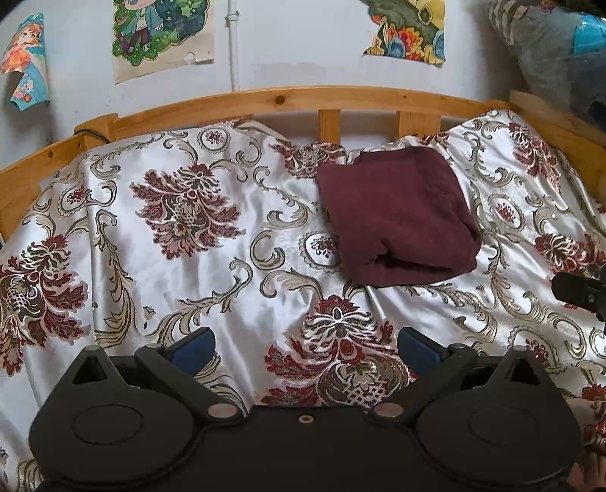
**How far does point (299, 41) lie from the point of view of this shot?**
50 cm

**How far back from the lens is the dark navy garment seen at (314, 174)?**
no dark navy garment in view

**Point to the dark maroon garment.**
(398, 220)

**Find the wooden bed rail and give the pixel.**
(303, 100)

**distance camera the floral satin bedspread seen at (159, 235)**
31 cm

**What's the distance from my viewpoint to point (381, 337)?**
26 cm

